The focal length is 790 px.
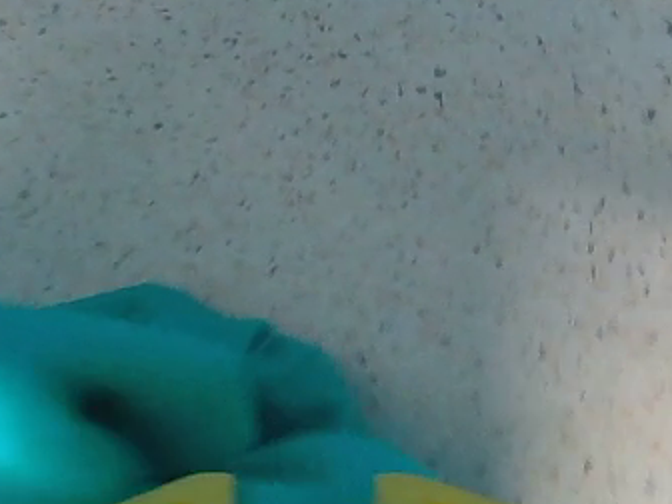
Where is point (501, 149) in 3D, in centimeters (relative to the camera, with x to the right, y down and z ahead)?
(5.6, -3.5, 27.0)

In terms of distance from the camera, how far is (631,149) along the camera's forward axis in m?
0.260

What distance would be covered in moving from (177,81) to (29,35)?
0.255 ft

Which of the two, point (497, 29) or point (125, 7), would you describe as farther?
point (125, 7)

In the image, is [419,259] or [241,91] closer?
[419,259]

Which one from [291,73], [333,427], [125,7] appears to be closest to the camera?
[333,427]

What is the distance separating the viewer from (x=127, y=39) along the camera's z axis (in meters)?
0.315

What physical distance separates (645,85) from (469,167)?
0.208 feet

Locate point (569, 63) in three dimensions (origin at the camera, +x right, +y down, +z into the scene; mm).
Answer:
(80, -65, 271)

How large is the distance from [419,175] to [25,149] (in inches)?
6.39

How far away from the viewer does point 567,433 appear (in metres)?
0.245

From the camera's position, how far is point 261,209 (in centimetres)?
28.4

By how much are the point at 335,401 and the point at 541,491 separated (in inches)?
2.68

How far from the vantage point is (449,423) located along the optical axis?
253 mm

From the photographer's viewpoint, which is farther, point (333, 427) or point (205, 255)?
point (205, 255)

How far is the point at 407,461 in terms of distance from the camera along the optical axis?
0.800ft

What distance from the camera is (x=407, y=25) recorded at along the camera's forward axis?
0.288 m

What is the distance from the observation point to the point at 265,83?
0.970 feet

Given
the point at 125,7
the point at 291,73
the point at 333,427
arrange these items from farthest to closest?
the point at 125,7
the point at 291,73
the point at 333,427

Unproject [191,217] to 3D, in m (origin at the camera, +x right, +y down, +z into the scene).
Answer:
(-0.054, -0.013, 0.290)

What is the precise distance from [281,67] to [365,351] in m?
0.112

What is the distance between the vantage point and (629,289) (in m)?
0.250

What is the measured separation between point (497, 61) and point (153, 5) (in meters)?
0.142
